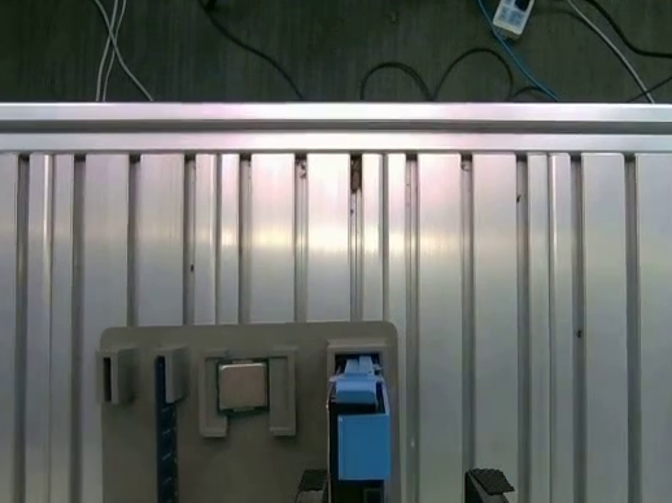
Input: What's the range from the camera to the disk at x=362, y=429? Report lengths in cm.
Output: about 20.6 cm
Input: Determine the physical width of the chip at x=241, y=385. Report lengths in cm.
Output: about 3.3 cm
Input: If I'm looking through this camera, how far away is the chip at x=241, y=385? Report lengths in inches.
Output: about 13.7 in
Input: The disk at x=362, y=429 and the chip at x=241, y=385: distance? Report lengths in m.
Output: about 0.164 m
